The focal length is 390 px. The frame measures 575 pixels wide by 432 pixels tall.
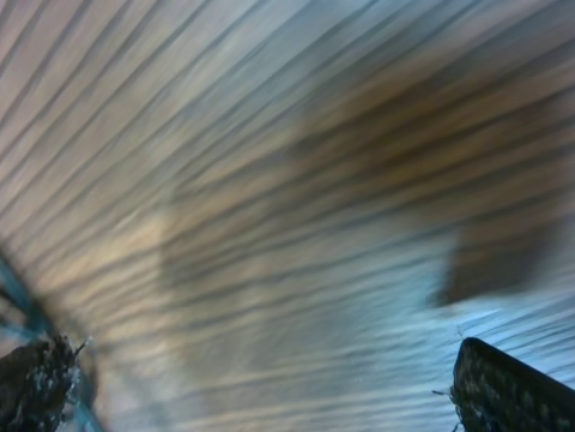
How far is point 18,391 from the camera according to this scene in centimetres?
7.2

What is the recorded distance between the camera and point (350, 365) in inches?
5.09

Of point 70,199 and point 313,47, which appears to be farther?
point 70,199

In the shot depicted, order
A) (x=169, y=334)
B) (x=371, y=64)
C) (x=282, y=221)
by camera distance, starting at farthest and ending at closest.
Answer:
1. (x=169, y=334)
2. (x=282, y=221)
3. (x=371, y=64)

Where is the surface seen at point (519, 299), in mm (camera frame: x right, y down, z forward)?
(62, 22, 106)

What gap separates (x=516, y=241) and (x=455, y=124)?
34 millimetres

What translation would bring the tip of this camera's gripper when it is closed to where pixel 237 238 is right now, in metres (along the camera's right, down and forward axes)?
(-0.011, -0.027, 0.029)

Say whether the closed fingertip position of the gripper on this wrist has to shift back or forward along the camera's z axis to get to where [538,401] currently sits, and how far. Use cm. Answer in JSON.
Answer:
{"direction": "back", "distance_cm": 2.5}

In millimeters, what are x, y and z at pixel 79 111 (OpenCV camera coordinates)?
(-68, -34, 122)

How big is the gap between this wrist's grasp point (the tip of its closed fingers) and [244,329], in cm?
4.3

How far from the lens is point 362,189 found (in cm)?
10.7

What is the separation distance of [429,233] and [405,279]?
0.051 ft

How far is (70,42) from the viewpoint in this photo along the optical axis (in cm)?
11.4

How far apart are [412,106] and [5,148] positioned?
0.460 ft

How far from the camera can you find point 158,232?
0.131 meters

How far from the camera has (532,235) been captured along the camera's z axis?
0.100 m

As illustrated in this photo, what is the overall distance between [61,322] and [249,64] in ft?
0.450

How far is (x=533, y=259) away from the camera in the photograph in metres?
0.102

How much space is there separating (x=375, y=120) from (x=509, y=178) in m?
0.035

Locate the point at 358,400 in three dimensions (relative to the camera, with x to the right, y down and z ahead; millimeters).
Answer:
(24, 63, 134)

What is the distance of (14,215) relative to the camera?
148mm

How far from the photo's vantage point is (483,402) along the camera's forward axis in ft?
0.283

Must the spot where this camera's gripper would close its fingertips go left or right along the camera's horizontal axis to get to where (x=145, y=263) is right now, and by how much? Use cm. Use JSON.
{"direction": "left", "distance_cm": 4.6}

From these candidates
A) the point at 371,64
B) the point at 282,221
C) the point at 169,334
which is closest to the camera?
the point at 371,64

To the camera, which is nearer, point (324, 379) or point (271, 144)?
point (271, 144)

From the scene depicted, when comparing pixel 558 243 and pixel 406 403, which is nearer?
pixel 558 243

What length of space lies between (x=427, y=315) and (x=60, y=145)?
0.429ft
